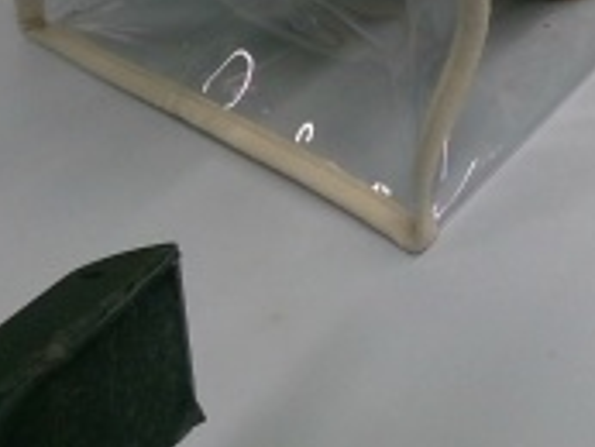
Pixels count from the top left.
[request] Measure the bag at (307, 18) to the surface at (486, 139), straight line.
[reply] 105 mm.
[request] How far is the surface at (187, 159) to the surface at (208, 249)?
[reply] 43 mm.
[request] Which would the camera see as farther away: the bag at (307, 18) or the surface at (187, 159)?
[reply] The bag at (307, 18).
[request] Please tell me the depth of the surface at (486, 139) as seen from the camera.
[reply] 264 mm.
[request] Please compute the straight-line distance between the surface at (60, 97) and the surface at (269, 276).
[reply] 127 mm.
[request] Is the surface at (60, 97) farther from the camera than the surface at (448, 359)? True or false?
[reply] True.
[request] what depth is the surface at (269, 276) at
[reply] 241 mm.
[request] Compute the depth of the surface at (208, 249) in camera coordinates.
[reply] 252 mm.
